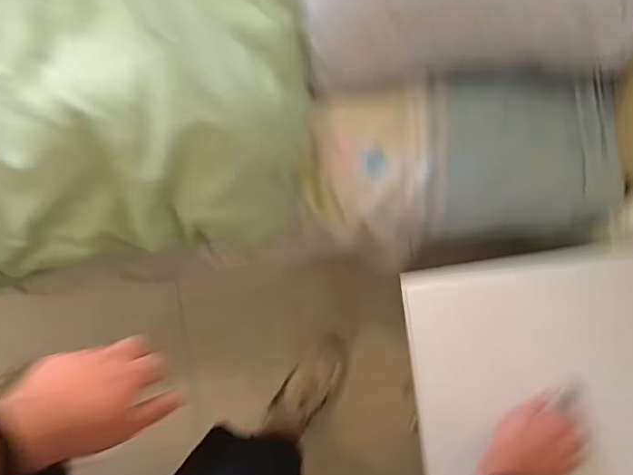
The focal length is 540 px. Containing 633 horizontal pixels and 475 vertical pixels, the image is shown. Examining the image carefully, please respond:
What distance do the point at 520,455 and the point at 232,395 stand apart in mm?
745

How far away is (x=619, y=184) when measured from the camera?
69.7cm

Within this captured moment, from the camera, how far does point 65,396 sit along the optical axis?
0.483 m

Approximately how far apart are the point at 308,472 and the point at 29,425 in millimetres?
674

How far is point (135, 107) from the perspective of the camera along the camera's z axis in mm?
624

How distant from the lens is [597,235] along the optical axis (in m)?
0.750

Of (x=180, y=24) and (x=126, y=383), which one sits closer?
(x=126, y=383)

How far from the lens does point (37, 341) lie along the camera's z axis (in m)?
1.157

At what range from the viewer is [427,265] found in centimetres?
95.5

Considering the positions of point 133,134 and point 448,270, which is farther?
point 448,270

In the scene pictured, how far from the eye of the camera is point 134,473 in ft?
4.127

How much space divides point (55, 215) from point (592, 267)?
696 mm

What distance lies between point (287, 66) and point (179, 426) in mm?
936

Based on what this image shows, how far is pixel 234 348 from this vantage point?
1.325 meters

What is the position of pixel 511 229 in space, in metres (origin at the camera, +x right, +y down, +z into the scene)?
(0.308, -0.012, 0.819)

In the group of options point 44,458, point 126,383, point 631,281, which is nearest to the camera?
point 44,458

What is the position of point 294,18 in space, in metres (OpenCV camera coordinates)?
(-0.022, -0.265, 0.673)

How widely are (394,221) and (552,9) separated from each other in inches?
13.66

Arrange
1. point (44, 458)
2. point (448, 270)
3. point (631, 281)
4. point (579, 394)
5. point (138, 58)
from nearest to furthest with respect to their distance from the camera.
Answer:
point (44, 458) < point (138, 58) < point (631, 281) < point (579, 394) < point (448, 270)

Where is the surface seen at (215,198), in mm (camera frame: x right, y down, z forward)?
(-114, -47, 673)

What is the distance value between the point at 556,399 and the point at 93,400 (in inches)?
23.91

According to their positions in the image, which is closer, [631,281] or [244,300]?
[631,281]

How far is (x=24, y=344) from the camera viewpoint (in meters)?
1.136
